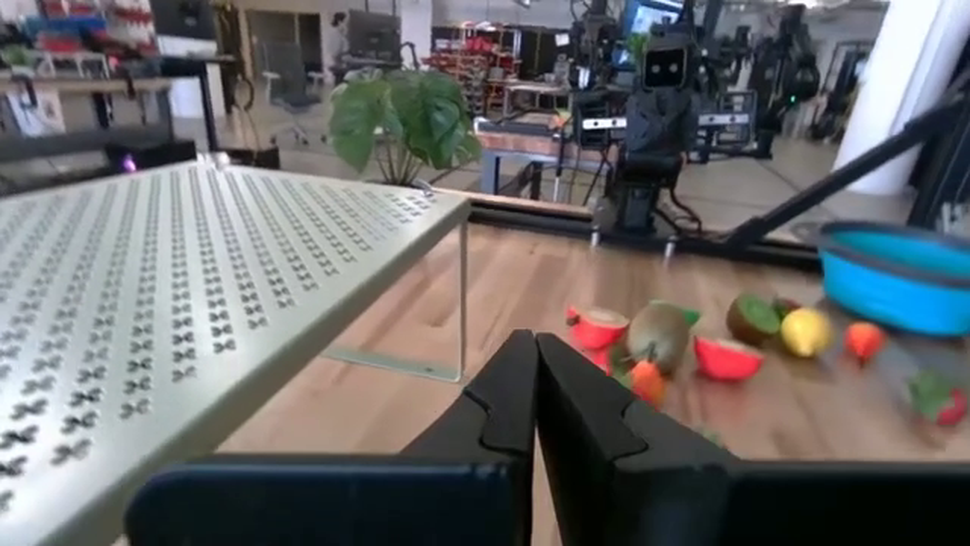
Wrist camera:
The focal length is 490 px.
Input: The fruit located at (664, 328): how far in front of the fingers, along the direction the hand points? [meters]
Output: 0.314
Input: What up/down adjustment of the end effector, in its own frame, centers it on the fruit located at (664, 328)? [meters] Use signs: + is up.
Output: -0.143
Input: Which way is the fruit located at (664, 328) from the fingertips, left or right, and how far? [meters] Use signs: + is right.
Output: +0.152
